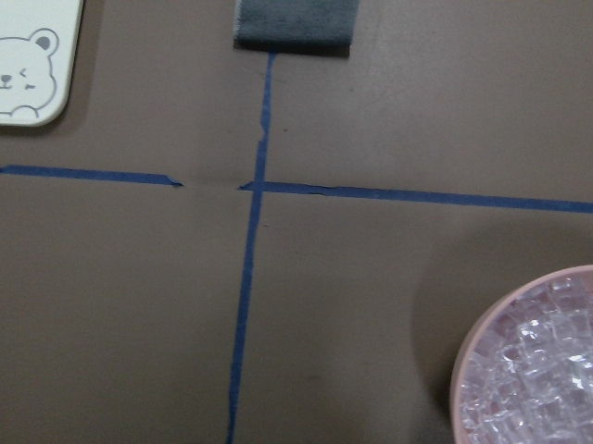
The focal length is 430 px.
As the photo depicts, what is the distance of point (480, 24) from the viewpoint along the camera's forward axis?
418 millimetres

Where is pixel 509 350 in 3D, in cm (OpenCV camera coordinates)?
(16.2, 9.9, 32.7)

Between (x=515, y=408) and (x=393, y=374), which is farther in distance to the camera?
(x=393, y=374)

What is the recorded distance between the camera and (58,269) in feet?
1.356

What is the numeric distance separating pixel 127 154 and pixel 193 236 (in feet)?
0.351

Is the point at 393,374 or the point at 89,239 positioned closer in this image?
the point at 393,374

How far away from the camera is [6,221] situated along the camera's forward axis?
16.68 inches

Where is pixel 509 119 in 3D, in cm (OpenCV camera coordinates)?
(19.9, -9.5, 40.3)

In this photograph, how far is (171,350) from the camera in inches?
15.60

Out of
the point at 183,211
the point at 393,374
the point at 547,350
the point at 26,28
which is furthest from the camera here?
the point at 26,28

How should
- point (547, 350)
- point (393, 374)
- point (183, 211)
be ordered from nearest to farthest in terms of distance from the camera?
point (547, 350), point (393, 374), point (183, 211)

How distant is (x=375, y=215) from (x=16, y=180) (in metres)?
0.358

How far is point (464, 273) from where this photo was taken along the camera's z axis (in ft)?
1.271

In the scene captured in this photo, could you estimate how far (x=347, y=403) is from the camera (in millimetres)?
379

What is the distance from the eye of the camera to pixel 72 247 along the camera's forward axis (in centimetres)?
41.5

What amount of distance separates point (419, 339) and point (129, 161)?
1.061ft

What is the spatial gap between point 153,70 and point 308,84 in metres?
0.158

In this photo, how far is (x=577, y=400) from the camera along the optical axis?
31.2cm

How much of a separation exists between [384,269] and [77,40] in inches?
15.40

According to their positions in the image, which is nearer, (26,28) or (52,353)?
(52,353)

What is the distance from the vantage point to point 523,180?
1.295 feet

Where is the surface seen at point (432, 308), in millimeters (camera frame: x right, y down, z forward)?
(121, 79, 385)

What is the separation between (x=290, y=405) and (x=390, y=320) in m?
0.117
